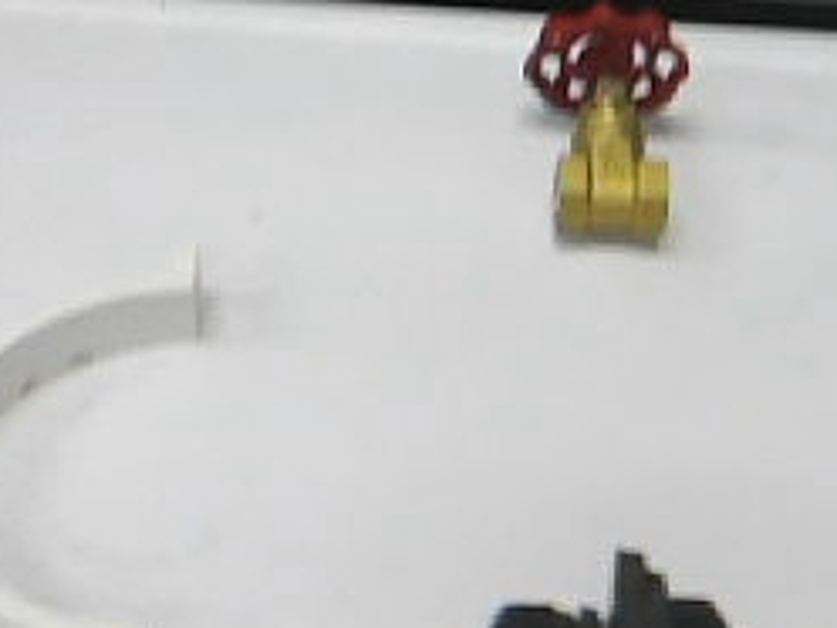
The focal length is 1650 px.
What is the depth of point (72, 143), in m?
0.513
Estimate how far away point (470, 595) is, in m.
0.403
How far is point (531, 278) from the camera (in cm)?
48.7
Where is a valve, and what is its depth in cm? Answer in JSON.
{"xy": [609, 65], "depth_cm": 52.2}
